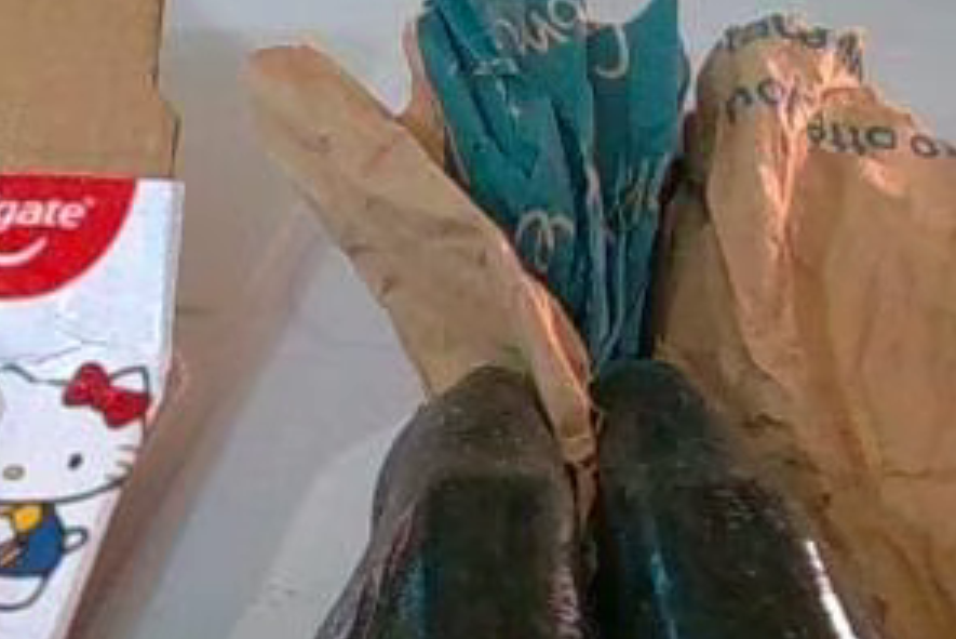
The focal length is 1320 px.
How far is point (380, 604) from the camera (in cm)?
6.7
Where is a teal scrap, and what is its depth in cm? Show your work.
Pixel: (562, 102)
Endpoints: (445, 124), (668, 161)
Span in the image = √((668 - 445)² + (161 - 124)²) = 226 px
Real span ≈ 2.0 cm
Depth = focal length · real span / span in the image = 1320 · 2.0 / 226 = 11.7 cm
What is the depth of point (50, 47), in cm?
18.4
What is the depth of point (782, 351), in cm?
10.7
